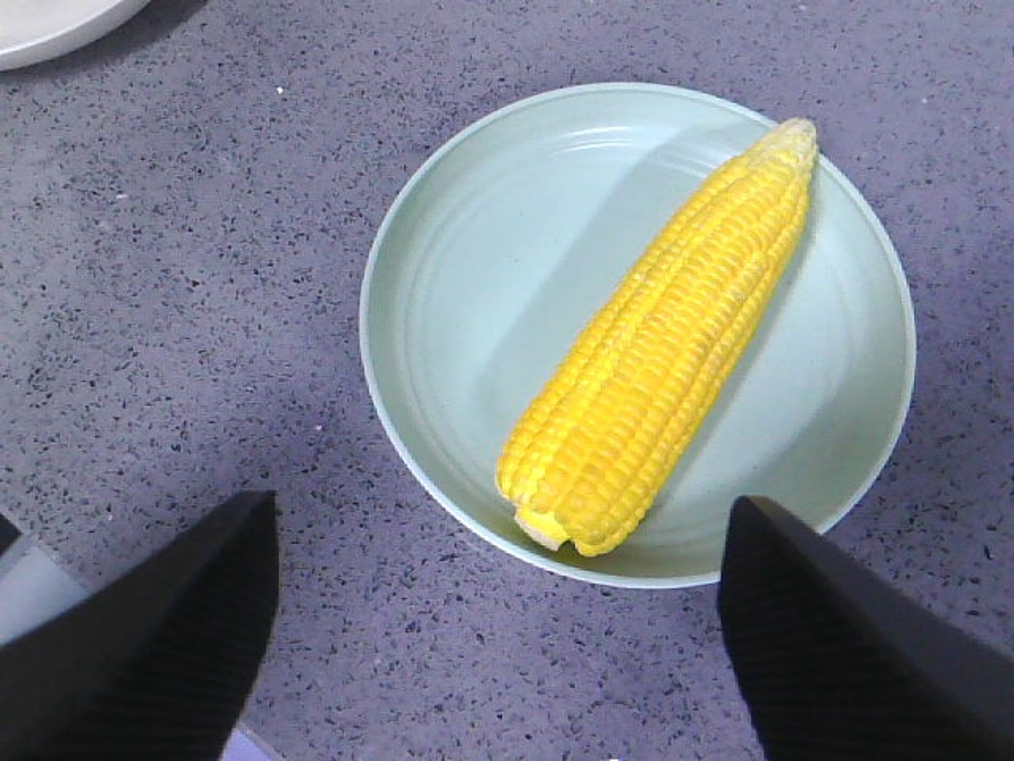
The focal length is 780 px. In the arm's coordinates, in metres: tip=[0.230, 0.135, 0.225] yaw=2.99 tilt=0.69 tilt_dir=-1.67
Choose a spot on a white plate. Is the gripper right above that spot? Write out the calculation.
White plate: at (512, 233)
Spot straight below the gripper: (516, 581)
Offset right in the image ≈ -0.003 m
Offset up in the image ≈ 0.135 m
Image right, in the arm's axes = (cos(yaw), sin(yaw)) = (cos(2.99), sin(2.99)) = (-0.989, 0.151)
Image up, in the arm's axes = (-sin(yaw), cos(yaw)) = (-0.151, -0.989)
Move = offset right · image right + offset up · image up = -0.003 · (-0.989, 0.151) + 0.135 · (-0.151, -0.989) = (-0.017, -0.134) m
Target = tip + move = (0.230, 0.135) + (-0.017, -0.134) = (0.213, 0.001) m
Distance to move = √((-0.017)² + (-0.134)²) = 0.135 m
Lined up (within 0.02 m)? 0.135 ≥ 0.02, so no
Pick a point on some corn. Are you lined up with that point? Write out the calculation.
Corn: at (599, 439)
Spot straight below the gripper: (516, 581)
Offset right in the image ≈ 0.025 m
Offset up in the image ≈ 0.040 m
Image right, in the arm's axes = (cos(yaw), sin(yaw)) = (cos(2.99), sin(2.99)) = (-0.989, 0.151)
Image up, in the arm's axes = (-sin(yaw), cos(yaw)) = (-0.151, -0.989)
Move = offset right · image right + offset up · image up = 0.025 · (-0.989, 0.151) + 0.040 · (-0.151, -0.989) = (-0.031, -0.036) m
Target = tip + move = (0.230, 0.135) + (-0.031, -0.036) = (0.199, 0.099) m
Distance to move = √((-0.031)² + (-0.036)²) = 0.048 m
Lined up (within 0.02 m)? 0.048 ≥ 0.02, so no
